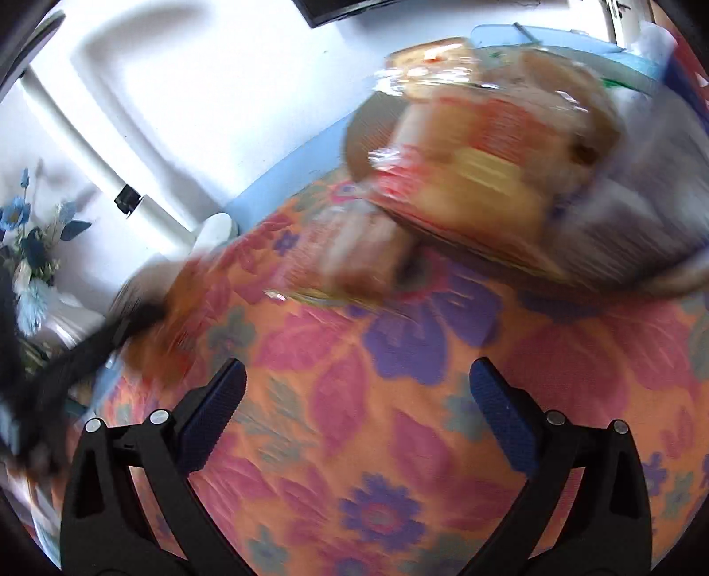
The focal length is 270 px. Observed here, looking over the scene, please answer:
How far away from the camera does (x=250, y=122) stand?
32.7 centimetres

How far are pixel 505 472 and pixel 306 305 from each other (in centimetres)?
15.7

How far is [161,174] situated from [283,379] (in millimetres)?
353

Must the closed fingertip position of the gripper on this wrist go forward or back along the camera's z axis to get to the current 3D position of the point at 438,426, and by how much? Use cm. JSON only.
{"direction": "back", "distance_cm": 1.9}

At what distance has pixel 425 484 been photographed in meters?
0.10

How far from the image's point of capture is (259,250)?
0.24 metres

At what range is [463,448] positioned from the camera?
0.327 ft

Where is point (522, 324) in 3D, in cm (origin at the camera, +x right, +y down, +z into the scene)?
(8.3, 1.9, 11.6)

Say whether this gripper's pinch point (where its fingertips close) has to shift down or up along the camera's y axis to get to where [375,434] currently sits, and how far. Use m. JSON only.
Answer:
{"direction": "down", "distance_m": 0.038}

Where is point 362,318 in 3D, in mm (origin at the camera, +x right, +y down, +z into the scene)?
(5, 20, 162)

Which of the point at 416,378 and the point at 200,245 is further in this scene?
the point at 200,245

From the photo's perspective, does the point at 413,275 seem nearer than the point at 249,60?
Yes

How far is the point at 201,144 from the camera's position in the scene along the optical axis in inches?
12.24

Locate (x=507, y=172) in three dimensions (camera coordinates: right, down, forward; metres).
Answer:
(0.043, -0.032, 0.064)

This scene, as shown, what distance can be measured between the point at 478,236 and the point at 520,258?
13 millimetres

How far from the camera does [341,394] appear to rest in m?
0.14

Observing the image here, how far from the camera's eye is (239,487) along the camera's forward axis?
0.13m

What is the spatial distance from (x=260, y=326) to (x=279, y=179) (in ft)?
0.76

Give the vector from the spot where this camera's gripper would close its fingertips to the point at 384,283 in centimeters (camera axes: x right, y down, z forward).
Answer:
(1.4, -3.7, 0.7)

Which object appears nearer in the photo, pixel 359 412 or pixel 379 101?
pixel 359 412

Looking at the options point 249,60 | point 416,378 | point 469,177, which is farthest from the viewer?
point 249,60

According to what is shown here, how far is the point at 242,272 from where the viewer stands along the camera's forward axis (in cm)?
23.7

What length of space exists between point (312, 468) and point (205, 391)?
0.263 ft

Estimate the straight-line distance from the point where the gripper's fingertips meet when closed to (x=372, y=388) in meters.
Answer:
0.02

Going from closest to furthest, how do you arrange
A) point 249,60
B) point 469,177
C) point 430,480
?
point 469,177 < point 430,480 < point 249,60

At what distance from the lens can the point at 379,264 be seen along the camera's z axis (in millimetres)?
138
